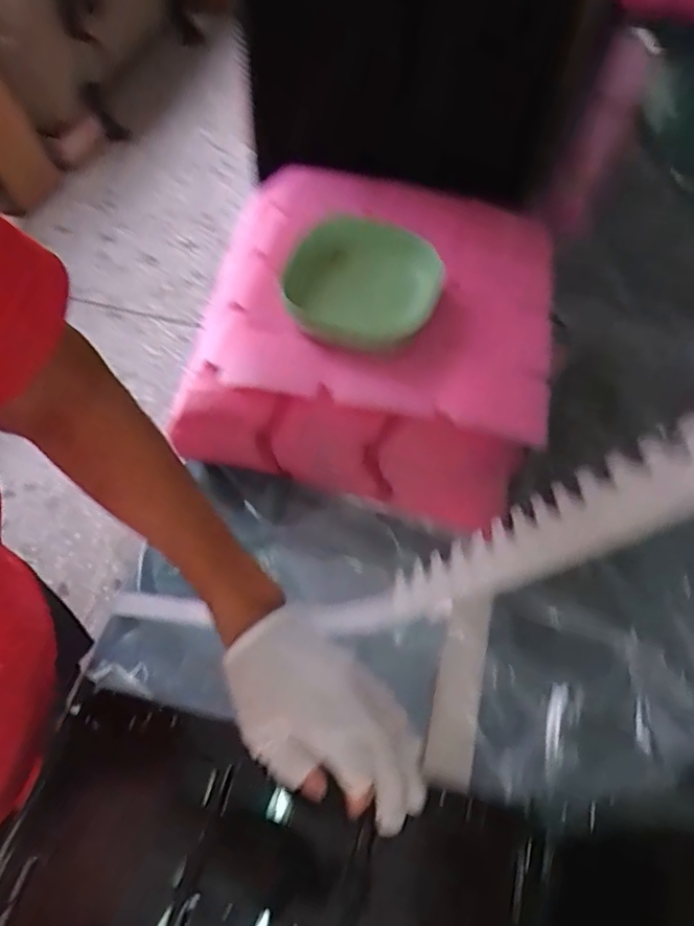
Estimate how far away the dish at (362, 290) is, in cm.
61.3
